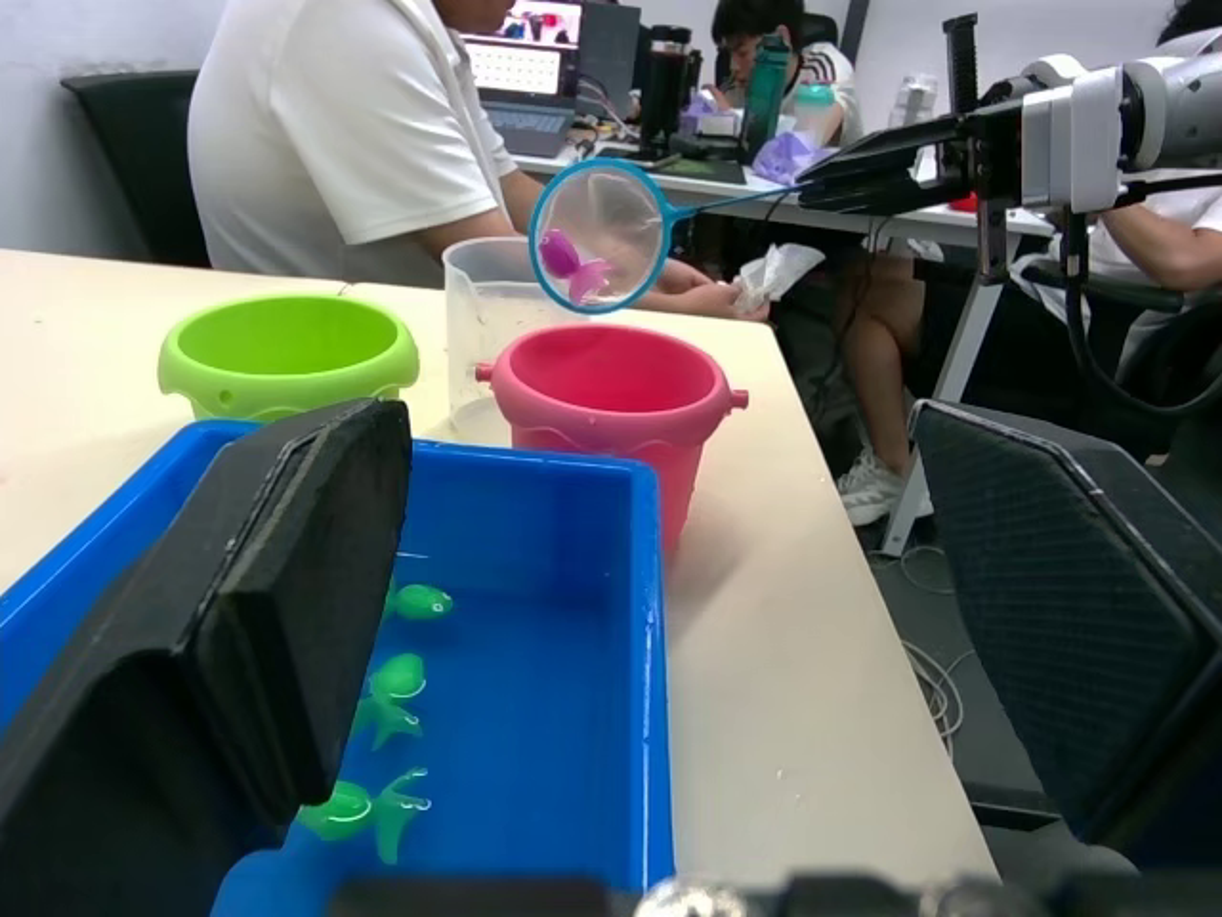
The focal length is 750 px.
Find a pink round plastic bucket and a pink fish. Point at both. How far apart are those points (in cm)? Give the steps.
Pink round plastic bucket: at (604, 390), depth ≈ 39.3 cm
Pink fish: at (558, 253), depth ≈ 39.2 cm
Gap in the image plane ≈ 7.6 cm
Depth gap = 39.3 - 39.2 = 0.1 cm
Distance = √(gap in the image plane² + depth gap²) = √(7.6² + 0.1²) = 7.6 cm
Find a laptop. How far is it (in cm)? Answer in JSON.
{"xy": [524, 65], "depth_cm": 140.4}
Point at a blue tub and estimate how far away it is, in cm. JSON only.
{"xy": [541, 707], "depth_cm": 27.0}
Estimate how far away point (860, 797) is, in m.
0.266
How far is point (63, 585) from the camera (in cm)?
22.5
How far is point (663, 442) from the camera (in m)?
0.326
